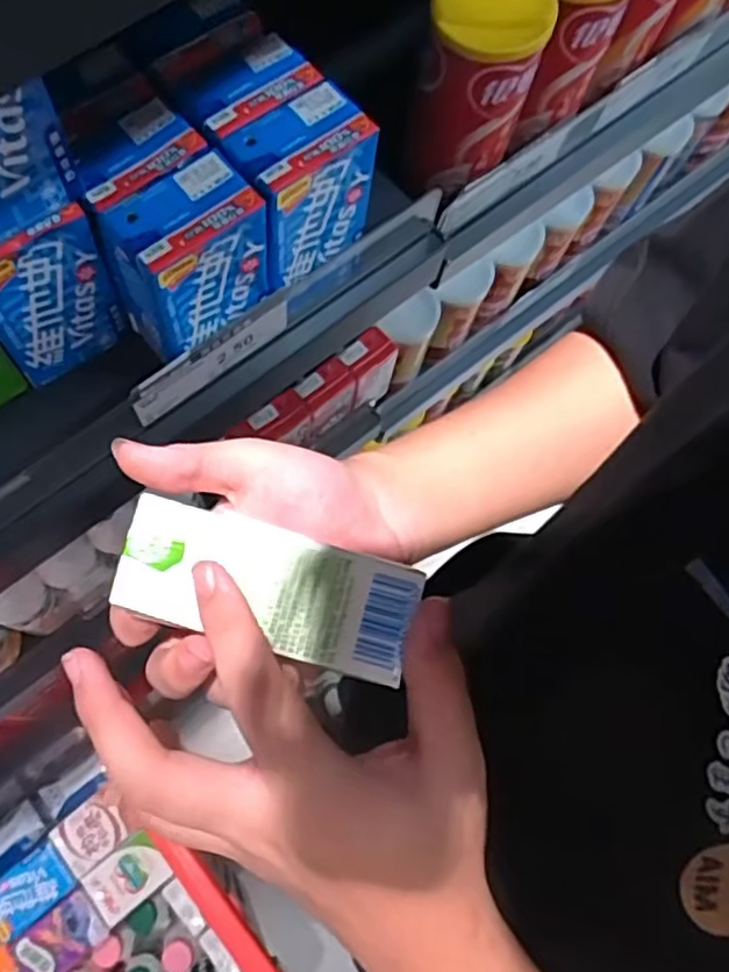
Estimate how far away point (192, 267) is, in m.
0.338
